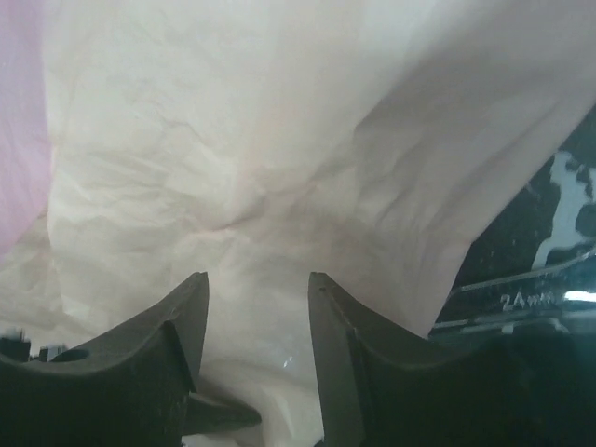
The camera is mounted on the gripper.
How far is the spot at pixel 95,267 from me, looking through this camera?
The spot at pixel 95,267 lies at roughly 0.261m from the camera.
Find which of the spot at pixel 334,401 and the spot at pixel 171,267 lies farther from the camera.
Of the spot at pixel 334,401 and the spot at pixel 171,267, the one with the larger depth is the spot at pixel 171,267.
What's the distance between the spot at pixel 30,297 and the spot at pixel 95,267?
The Euclidean distance from the spot at pixel 30,297 to the spot at pixel 95,267 measures 0.074m.
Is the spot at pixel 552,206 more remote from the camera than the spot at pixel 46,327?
No
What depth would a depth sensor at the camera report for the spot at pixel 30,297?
Seen from the camera, the spot at pixel 30,297 lies at a depth of 0.285m.
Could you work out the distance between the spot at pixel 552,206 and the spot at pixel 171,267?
The spot at pixel 552,206 and the spot at pixel 171,267 sit about 0.194m from each other.
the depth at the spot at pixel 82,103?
From the viewpoint of this photo, the spot at pixel 82,103 is 0.260m away.
